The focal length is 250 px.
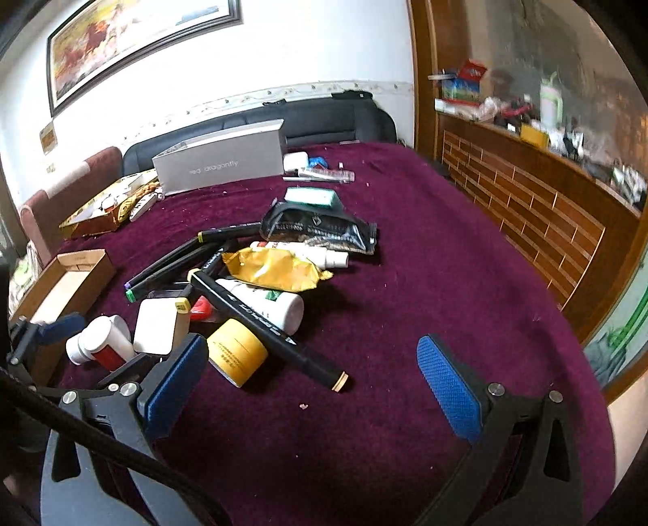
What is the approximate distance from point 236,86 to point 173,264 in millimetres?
1622

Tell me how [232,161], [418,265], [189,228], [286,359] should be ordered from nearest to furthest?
[286,359] < [418,265] < [189,228] < [232,161]

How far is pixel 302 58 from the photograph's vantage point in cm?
121.1

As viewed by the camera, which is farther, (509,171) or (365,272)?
(509,171)

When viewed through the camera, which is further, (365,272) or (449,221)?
(449,221)

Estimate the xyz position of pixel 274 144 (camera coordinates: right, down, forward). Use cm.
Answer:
(-7.2, -23.4, 43.5)

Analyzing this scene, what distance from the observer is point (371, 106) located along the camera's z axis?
1287mm

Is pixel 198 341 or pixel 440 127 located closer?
pixel 198 341

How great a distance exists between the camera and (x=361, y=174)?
44.1 cm

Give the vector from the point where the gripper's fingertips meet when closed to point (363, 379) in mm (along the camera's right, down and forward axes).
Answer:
(35, 42, 30)

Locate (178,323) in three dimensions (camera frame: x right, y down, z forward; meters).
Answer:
(-0.108, 0.046, 0.179)

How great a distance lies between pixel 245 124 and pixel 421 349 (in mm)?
1537

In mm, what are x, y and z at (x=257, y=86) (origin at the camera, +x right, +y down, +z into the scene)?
(-358, -1186, 1305)

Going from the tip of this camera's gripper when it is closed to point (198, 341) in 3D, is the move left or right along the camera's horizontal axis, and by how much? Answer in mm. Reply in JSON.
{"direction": "left", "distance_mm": 49}

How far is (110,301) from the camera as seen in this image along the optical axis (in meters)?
0.24

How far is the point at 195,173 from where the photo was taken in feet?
1.50

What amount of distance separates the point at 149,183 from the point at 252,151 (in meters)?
0.30

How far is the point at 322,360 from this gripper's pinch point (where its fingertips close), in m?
0.04

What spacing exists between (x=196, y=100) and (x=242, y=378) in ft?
6.00

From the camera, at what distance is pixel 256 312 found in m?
0.17

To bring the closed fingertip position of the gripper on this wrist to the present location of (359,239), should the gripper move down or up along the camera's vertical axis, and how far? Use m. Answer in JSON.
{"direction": "up", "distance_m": 0.064}

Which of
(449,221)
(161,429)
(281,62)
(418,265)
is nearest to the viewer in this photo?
(161,429)

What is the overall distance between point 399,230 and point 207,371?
10.17 inches

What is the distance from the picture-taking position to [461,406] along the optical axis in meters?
0.06

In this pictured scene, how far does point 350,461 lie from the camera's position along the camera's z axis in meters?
0.12

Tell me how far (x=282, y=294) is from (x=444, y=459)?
16.5 centimetres

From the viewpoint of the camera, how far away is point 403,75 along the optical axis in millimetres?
1285
